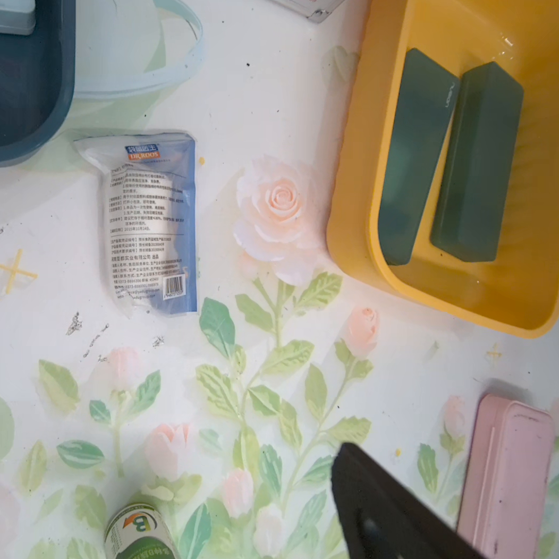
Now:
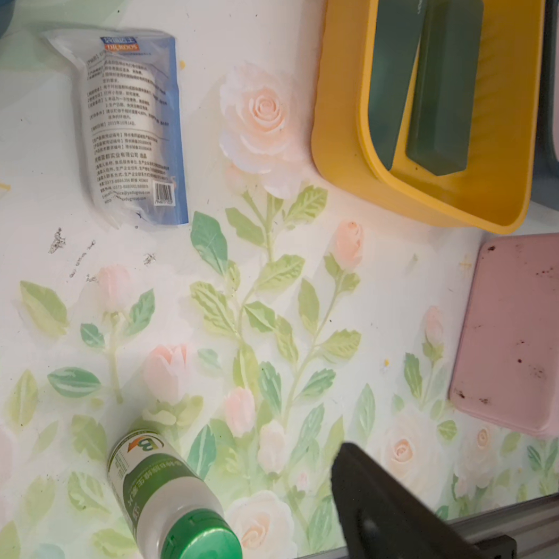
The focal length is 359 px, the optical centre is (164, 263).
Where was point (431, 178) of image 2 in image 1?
[458, 264]
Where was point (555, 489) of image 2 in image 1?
out of view
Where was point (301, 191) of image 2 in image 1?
[314, 277]
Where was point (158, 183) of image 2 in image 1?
[169, 277]
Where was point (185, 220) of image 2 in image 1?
[194, 308]
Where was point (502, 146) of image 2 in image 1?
[536, 240]
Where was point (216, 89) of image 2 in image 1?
[234, 182]
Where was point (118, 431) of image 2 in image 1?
[116, 503]
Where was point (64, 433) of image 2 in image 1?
[67, 501]
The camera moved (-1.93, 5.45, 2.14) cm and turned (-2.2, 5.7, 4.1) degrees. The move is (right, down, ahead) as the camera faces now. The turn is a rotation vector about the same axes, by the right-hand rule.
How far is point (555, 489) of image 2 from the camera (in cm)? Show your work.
Same point in image 1: out of view, so can't triangulate
Depth ~ 51.1 cm
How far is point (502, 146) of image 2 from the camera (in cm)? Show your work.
Same point in image 1: (536, 240)
Lens distortion: small, but non-square pixels can throw off triangulation
Depth ~ 38.7 cm
